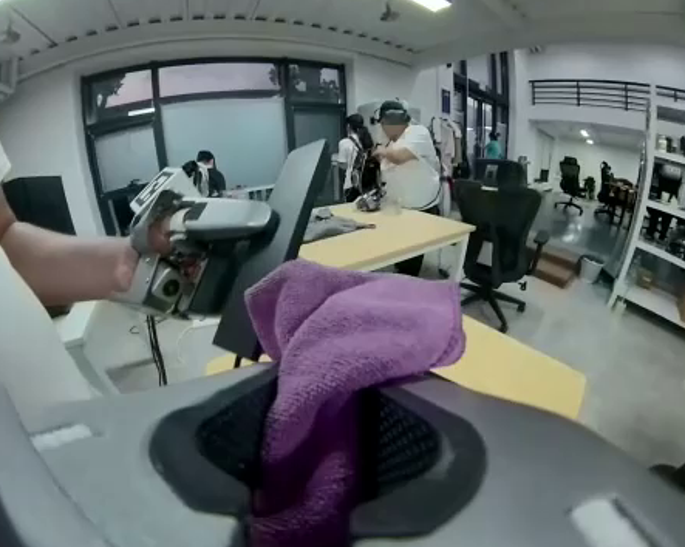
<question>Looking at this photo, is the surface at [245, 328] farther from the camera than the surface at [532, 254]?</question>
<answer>nope</answer>
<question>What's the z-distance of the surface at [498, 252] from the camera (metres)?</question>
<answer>1.31</answer>
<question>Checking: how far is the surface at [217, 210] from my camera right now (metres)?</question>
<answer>0.17</answer>
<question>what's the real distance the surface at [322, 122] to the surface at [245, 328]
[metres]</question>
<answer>3.57</answer>
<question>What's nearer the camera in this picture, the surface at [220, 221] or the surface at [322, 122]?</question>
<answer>surface at [220, 221]</answer>
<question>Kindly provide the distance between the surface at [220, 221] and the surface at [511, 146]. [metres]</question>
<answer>7.87</answer>
